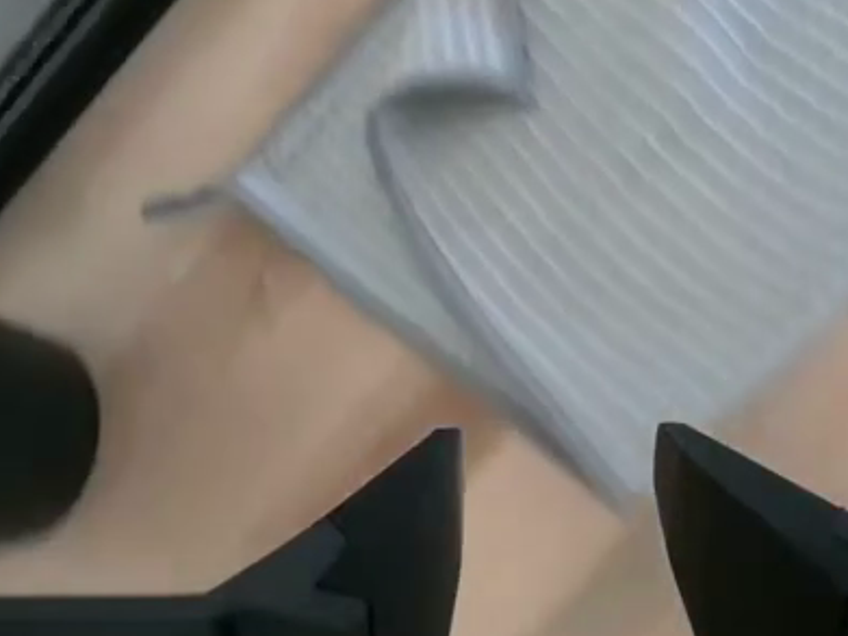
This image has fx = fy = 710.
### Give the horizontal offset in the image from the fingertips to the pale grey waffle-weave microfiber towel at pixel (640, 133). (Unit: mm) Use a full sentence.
Compared with the fingertips, the pale grey waffle-weave microfiber towel sits off to the side by 35 millimeters to the right.

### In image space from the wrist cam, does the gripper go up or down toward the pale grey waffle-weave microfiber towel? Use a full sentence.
In this camera frame, the fingers aim at the pale grey waffle-weave microfiber towel once they move up.

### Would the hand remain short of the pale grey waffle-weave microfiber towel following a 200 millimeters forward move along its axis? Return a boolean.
False

